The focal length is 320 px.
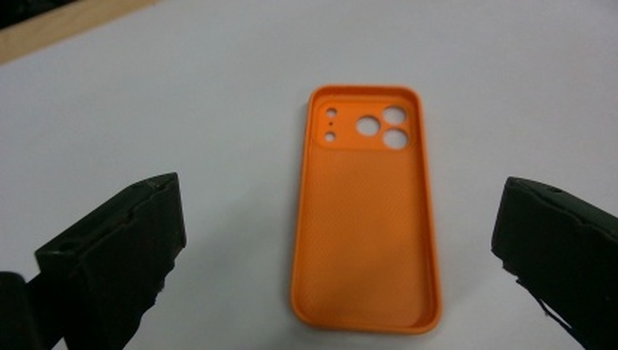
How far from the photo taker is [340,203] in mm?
190

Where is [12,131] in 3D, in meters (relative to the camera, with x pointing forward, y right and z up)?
(0.232, -0.219, 0.032)

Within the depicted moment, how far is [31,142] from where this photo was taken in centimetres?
22.7

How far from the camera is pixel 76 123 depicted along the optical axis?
0.234 meters

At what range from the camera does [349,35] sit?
0.871 ft

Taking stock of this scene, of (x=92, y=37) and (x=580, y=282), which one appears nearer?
(x=580, y=282)

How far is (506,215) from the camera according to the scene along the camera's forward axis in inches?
3.26

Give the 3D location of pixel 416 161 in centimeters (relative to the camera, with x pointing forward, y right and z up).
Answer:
(20.2, 6.8, 0.9)

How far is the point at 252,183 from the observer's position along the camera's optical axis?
0.662 feet

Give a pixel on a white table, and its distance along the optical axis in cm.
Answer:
[182, 94], 24.3 cm

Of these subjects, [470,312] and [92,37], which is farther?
[92,37]

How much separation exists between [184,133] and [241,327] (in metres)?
0.136

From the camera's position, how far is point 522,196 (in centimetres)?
7.7

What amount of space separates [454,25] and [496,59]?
4.8 centimetres

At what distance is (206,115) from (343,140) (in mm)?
102

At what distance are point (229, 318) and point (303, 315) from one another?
0.039 m

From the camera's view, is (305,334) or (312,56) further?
(312,56)

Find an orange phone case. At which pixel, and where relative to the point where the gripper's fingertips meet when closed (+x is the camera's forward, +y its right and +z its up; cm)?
(366, 212), offset (7.4, 2.4, -1.4)

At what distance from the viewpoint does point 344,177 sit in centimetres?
19.8
